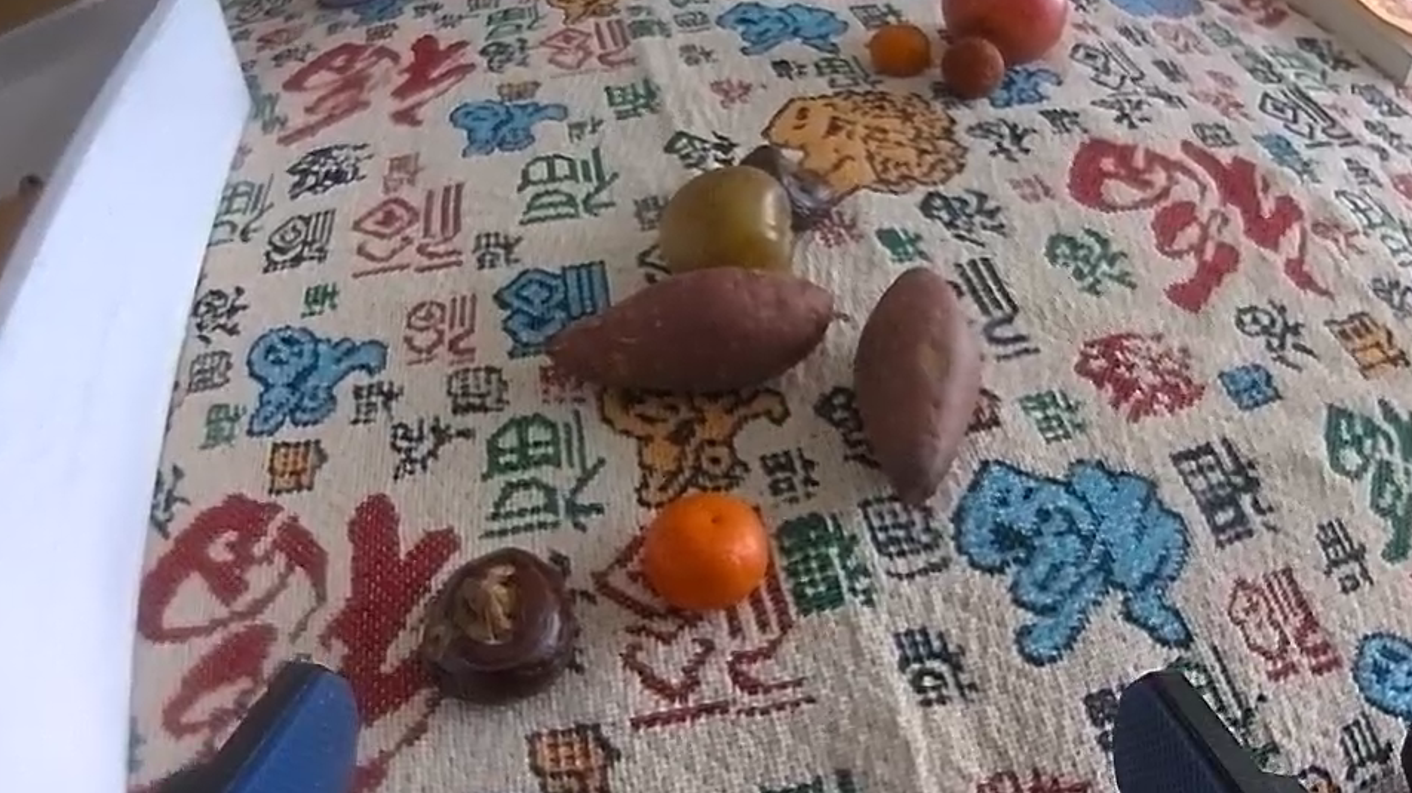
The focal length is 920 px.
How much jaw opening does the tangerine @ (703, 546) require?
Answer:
roughly 3.5 cm
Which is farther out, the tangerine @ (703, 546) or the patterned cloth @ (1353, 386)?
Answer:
The patterned cloth is further away.
